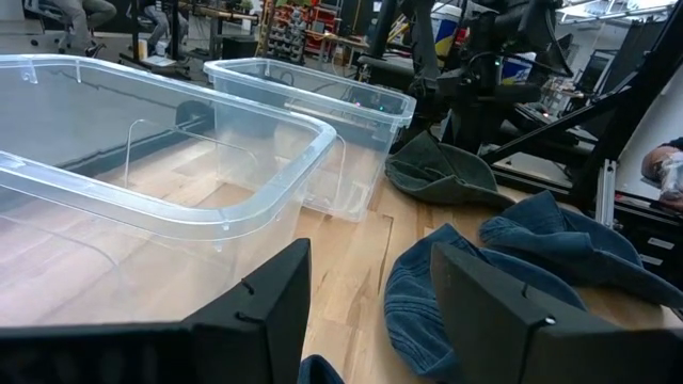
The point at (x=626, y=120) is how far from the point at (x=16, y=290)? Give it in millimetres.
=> 875 mm
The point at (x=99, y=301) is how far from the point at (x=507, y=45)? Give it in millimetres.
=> 576 mm
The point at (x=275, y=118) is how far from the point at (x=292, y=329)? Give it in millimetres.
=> 320 mm
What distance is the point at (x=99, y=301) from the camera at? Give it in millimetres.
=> 247 mm
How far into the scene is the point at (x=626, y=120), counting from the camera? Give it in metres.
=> 0.632 m
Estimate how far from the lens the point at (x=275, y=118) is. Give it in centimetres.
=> 37.2 cm
